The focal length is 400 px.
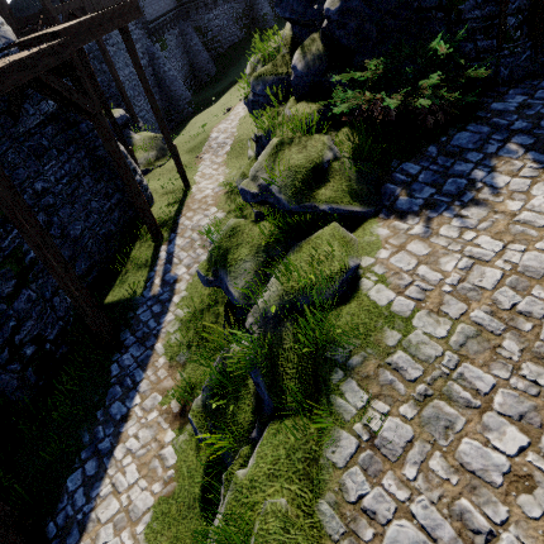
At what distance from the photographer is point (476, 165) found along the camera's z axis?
6.71m

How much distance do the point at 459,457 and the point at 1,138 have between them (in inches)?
453

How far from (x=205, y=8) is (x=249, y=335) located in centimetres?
3802

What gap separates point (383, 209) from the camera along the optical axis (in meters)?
6.86

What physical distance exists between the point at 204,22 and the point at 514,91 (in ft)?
114

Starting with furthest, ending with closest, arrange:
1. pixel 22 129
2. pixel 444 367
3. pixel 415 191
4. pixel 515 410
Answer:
pixel 22 129
pixel 415 191
pixel 444 367
pixel 515 410

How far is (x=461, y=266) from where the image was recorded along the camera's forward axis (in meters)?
5.47

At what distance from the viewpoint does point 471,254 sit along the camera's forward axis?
5.56 metres

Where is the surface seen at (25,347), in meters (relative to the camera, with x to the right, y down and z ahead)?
(-5.50, 1.67, 8.80)

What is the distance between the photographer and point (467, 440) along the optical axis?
416 cm

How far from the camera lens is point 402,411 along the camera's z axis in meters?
4.48

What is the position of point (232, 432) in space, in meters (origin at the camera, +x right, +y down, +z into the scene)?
(-0.57, 2.23, 5.68)

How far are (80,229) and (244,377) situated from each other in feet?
25.6

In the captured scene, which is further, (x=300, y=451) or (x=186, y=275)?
(x=186, y=275)

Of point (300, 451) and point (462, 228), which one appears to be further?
point (462, 228)

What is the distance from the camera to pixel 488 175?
6484 millimetres

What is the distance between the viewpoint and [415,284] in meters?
5.45

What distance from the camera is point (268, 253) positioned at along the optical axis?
24.1ft

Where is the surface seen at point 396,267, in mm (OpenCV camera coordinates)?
(1718, -67, 5711)

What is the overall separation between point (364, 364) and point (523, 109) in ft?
18.5

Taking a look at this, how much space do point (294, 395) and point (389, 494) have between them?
134 cm

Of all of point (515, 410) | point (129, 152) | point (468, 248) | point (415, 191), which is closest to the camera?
point (515, 410)

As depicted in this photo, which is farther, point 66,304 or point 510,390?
point 66,304
